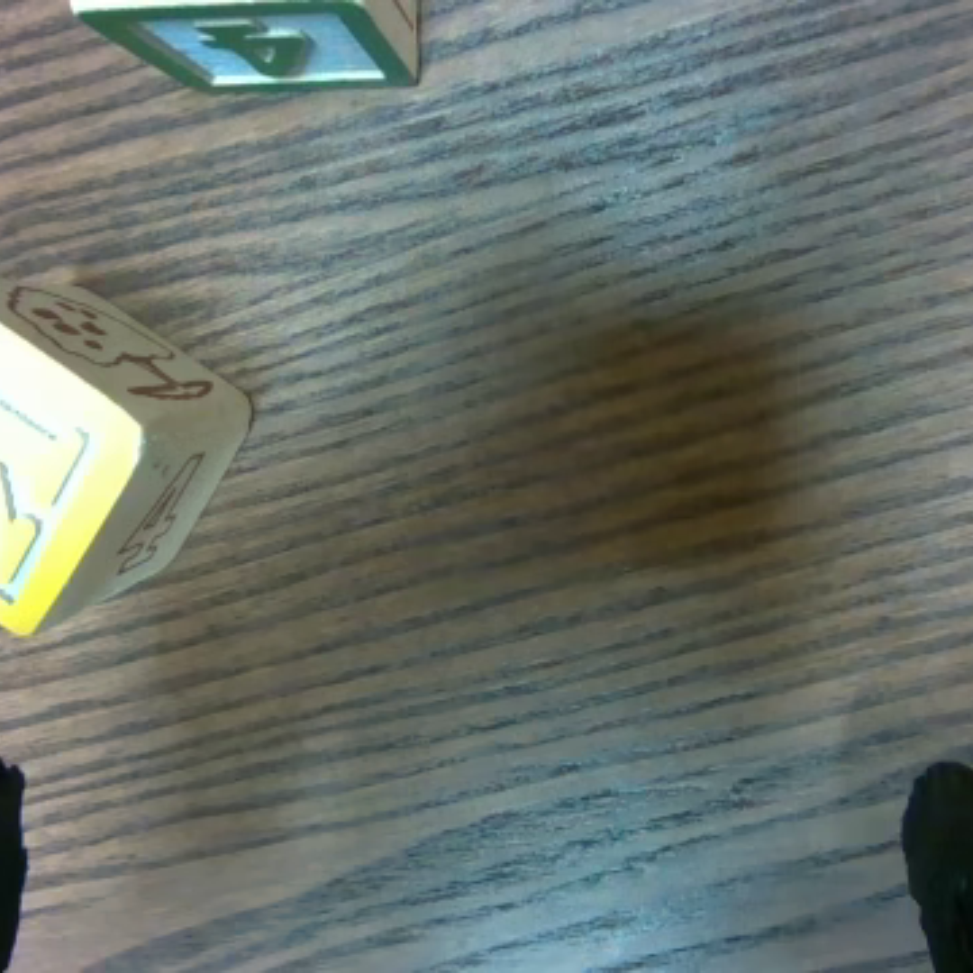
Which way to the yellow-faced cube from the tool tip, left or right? left
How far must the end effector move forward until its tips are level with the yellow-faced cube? 13 mm
